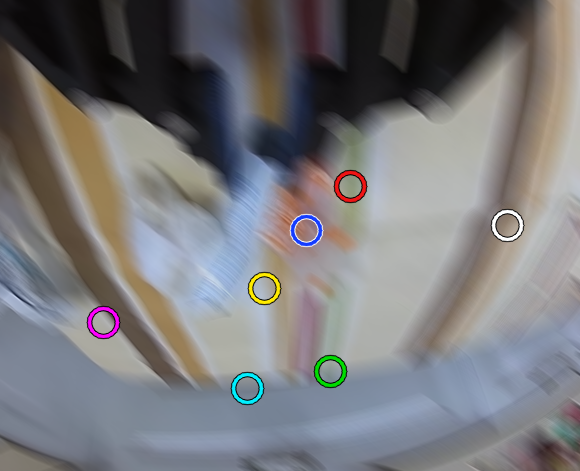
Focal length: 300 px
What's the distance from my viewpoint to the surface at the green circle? roughly 31.0cm
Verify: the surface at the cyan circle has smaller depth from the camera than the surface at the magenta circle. no
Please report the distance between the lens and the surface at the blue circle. roughly 14.1cm
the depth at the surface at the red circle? roughly 15.7cm
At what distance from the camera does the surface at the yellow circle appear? roughly 20.2cm
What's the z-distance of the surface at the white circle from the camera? roughly 19.3cm
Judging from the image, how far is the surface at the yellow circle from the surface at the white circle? roughly 19.9cm
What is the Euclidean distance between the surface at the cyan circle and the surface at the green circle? roughly 29.8cm
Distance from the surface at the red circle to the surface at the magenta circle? roughly 21.9cm
